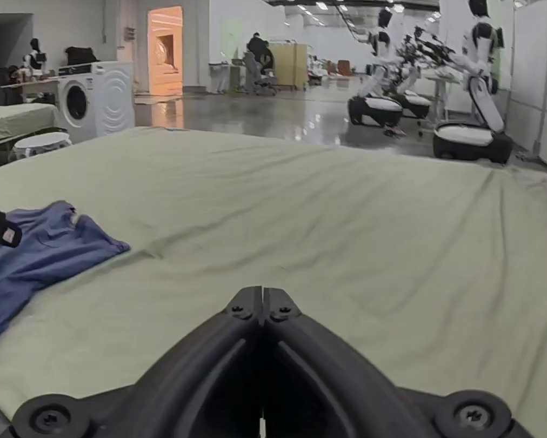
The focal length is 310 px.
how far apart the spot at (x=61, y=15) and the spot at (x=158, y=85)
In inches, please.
approximately 127.8 inches
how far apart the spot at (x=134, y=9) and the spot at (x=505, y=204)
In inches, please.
approximately 359.4 inches
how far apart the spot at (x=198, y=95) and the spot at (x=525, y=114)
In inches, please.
approximately 268.5 inches
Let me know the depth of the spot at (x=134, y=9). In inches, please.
approximately 252.5 inches
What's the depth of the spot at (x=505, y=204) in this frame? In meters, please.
approximately 0.652 meters
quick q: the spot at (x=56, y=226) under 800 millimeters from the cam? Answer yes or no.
yes
